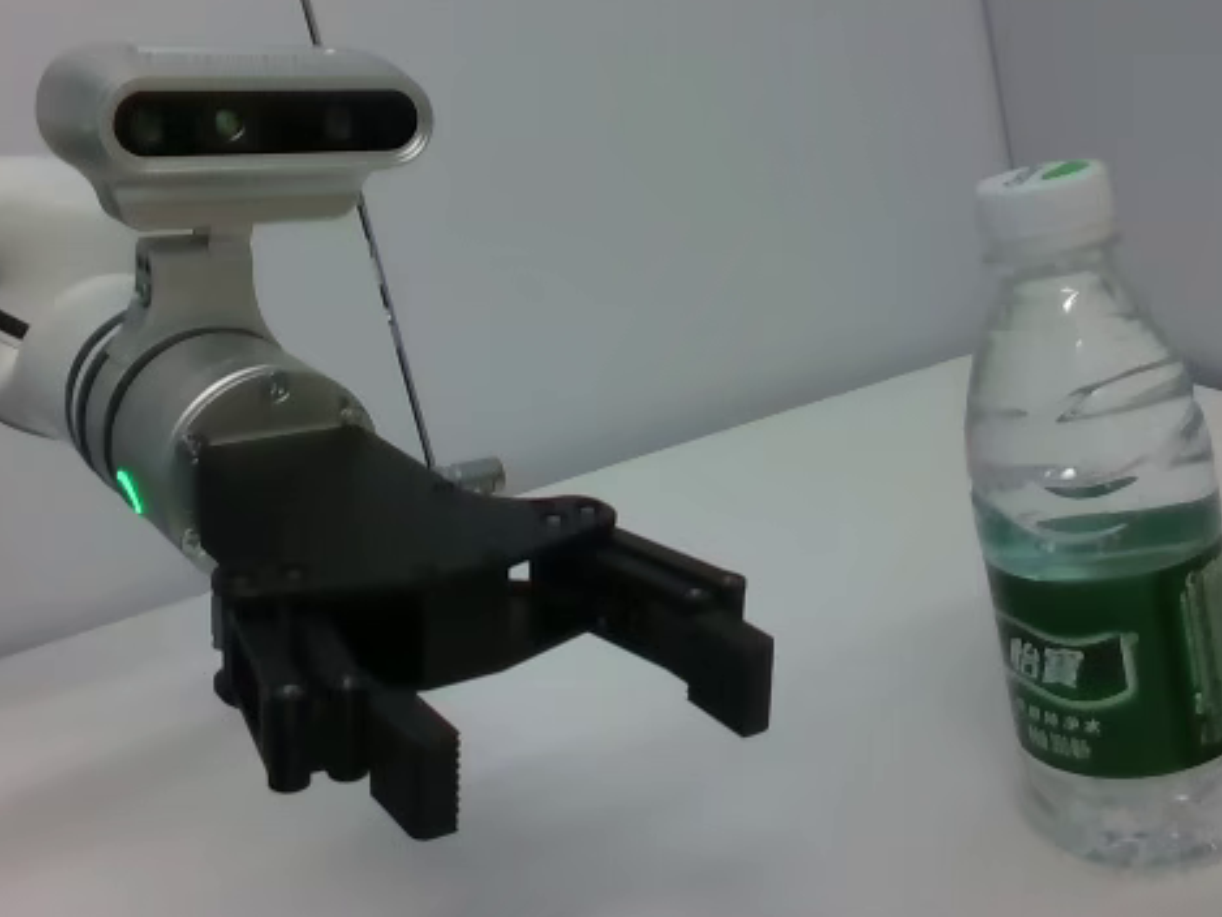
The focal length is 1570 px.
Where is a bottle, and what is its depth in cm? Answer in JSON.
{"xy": [1098, 514], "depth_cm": 37.6}
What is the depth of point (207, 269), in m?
0.38
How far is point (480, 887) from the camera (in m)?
0.46
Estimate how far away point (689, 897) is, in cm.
43.2
